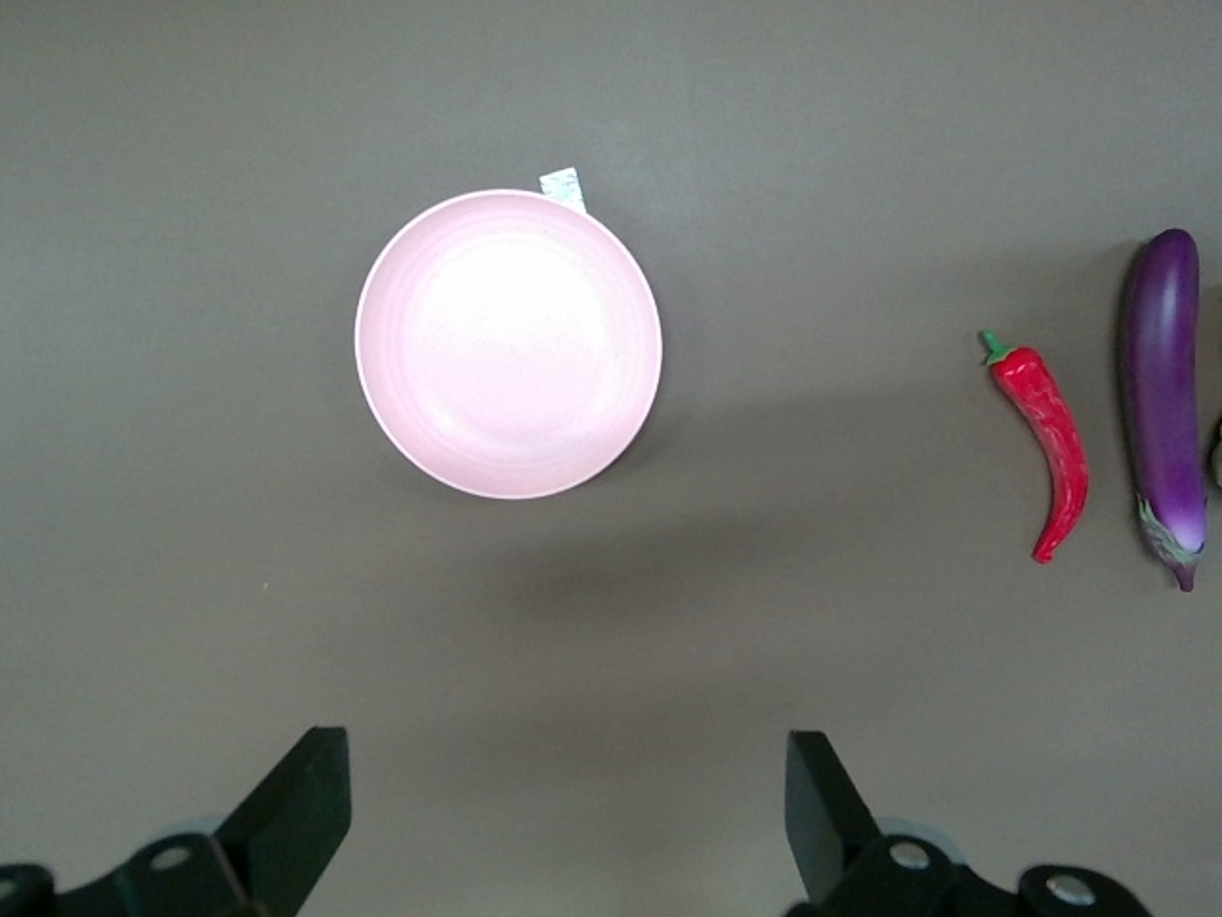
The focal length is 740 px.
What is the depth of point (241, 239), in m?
0.482
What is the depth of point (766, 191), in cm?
47.9
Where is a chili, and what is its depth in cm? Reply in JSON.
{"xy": [1047, 444], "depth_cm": 50.7}
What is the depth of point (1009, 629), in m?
0.549
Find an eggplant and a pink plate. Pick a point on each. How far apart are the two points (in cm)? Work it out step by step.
Eggplant: pixel (1165, 402), depth ≈ 48.2 cm
Pink plate: pixel (508, 344), depth ≈ 49.4 cm
Offset across the image ≈ 43.5 cm
Depth offset = 49.4 - 48.2 = 1.2 cm
Total distance = √(offset across the image² + depth offset²) = √(43.5² + 1.2²) = 43.5 cm
